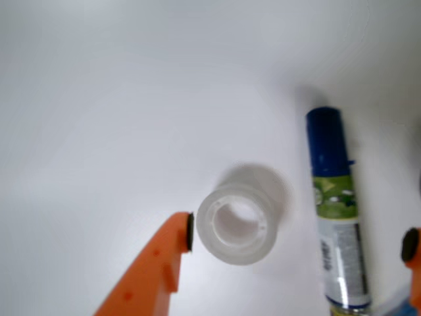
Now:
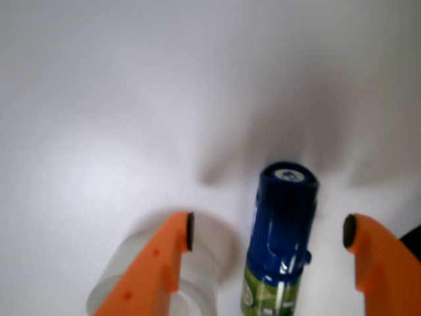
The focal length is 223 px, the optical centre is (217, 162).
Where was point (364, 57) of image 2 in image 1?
[353, 42]
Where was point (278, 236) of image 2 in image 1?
[326, 139]
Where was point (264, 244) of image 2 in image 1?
[319, 149]
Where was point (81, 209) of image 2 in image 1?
[206, 161]
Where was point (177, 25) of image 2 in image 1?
[253, 53]
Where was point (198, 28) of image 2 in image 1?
[263, 52]
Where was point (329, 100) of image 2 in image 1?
[341, 68]
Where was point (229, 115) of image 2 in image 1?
[285, 89]
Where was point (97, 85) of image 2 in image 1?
[216, 89]
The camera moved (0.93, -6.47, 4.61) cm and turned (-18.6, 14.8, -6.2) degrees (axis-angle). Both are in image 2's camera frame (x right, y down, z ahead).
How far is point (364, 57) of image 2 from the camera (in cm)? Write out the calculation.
In image 1: (353, 42)
Lens distortion: small
With the camera's turn undone = (353, 42) rotated by (18.6, -14.8, 6.2) degrees = (322, -32)
Parallax in y = -32 - 57 = -89 px
Pixels from centre = -32 - 162 = -194 px
Depth = (focal length * move down - pixels from centre * move ahead) / parallax = (223 * (-6.47) - (-194) * 4.61) / (-89) = (-1442.81 - (-894.34)) / (-89) = -548.47 / (-89) = 6.2 cm
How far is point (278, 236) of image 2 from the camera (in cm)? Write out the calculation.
In image 1: (326, 139)
Lens distortion: small
With the camera's turn undone = (326, 139) rotated by (18.6, -14.8, 6.2) degrees = (272, 75)
Parallax in y = 75 - 236 = -161 px
Pixels from centre = 75 - 162 = -87 px
Depth = (focal length * move down - pixels from centre * move ahead) / parallax = (223 * (-6.47) - (-87) * 4.61) / (-161) = (-1442.81 - (-401.07)) / (-161) = -1041.74 / (-161) = 6.5 cm
